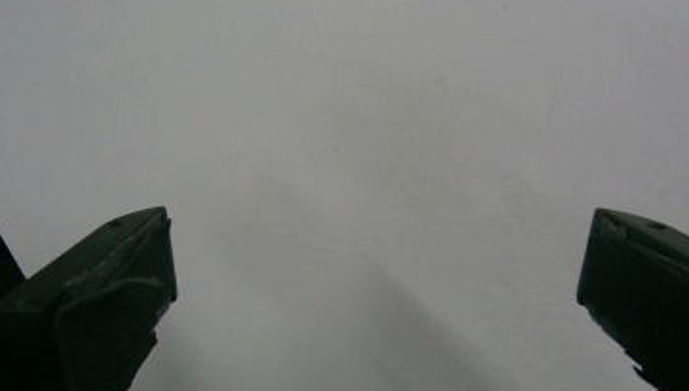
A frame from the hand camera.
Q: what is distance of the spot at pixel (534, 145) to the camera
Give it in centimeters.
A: Around 18.3 cm.
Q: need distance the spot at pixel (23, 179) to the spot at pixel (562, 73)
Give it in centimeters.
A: Around 25.6 cm.
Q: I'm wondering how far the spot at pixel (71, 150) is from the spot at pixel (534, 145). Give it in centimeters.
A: Around 21.1 cm.
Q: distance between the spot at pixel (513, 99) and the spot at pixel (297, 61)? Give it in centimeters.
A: Around 10.6 cm.
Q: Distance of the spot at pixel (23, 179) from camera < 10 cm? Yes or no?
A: No.
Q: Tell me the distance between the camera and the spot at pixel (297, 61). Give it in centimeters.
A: Around 20.9 cm.
